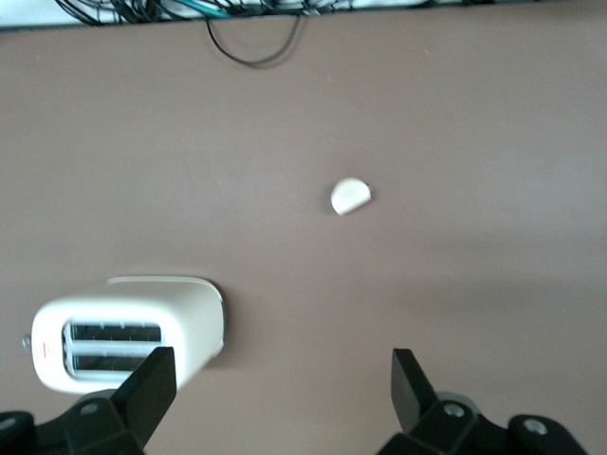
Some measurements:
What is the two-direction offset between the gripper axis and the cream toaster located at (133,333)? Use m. 0.228 m left and 0.106 m down
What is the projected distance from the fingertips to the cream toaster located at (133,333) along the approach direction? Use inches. ~12.9 in
